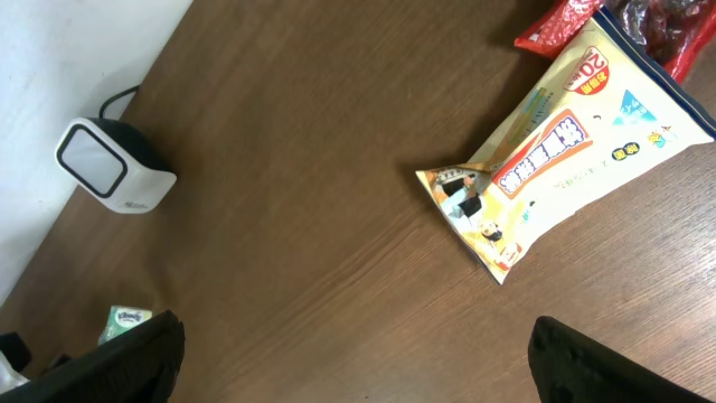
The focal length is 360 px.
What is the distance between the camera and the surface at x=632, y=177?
Around 303 millimetres.
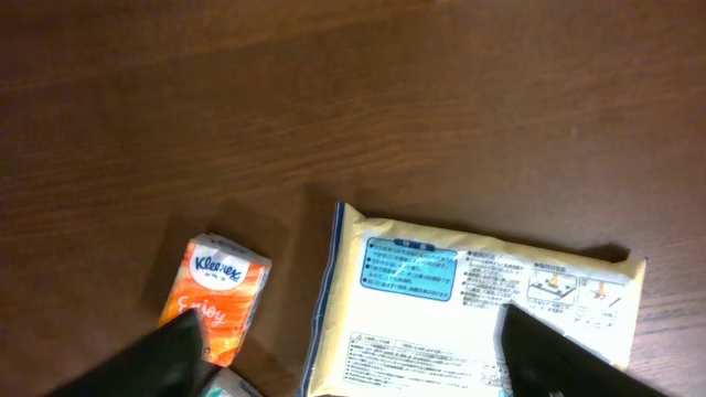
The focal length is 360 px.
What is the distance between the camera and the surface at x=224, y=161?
Around 251 millimetres.
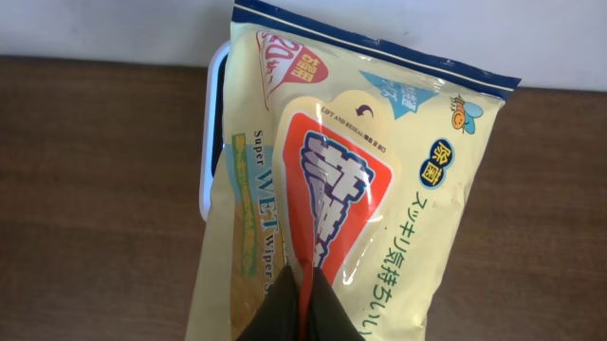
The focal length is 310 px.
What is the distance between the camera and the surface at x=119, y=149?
Around 256 millimetres.
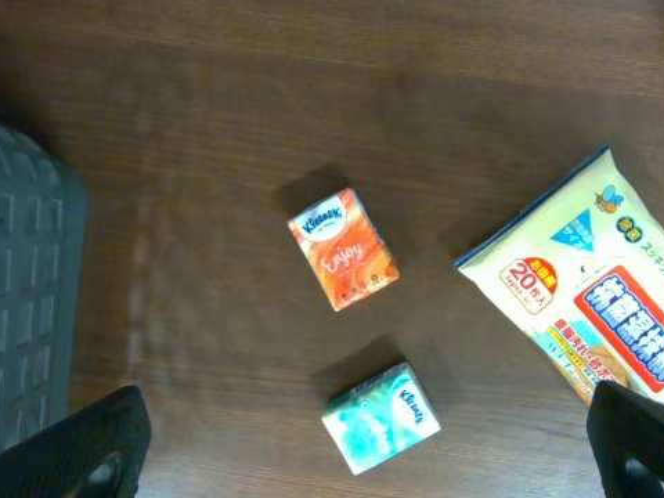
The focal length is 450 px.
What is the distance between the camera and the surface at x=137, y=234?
Around 369 millimetres.
